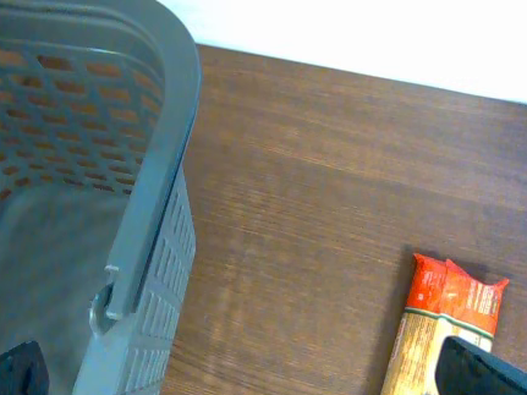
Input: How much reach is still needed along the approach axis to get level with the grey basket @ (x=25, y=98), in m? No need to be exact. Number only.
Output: 0.26
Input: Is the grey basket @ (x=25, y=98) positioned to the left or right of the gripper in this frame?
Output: left
